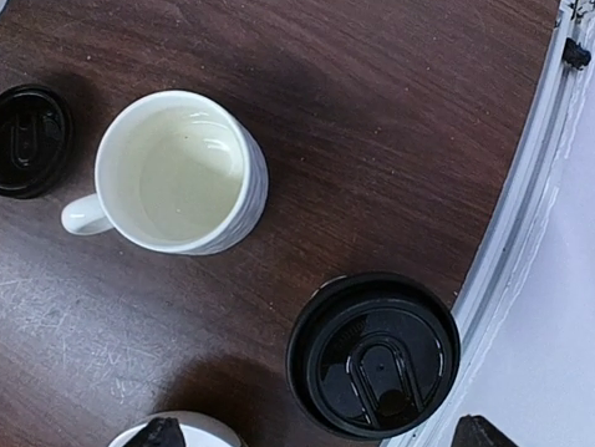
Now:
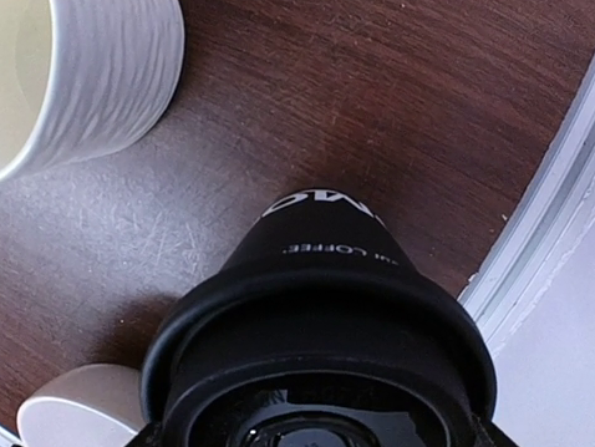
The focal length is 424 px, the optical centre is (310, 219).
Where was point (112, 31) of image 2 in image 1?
[257, 175]
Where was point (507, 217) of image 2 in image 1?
[457, 294]
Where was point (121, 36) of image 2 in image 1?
[258, 179]
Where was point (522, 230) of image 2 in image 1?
[468, 304]
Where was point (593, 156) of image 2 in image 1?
[509, 255]
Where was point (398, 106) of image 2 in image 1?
[391, 230]
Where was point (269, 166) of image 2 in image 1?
[315, 267]
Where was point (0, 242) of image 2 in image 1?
[90, 316]
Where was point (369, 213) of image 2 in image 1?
hidden
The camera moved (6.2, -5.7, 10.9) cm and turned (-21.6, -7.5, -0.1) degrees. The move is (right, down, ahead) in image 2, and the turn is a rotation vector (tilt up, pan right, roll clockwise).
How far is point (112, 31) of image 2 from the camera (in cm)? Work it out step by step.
Match in image 1: (257, 175)
Lens distortion: too large to triangulate
Depth by eye ≈ 11.4 cm
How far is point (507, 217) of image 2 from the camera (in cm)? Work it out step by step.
Match in image 1: (457, 294)
Lens distortion: too large to triangulate
Depth by eye ≈ 18.6 cm
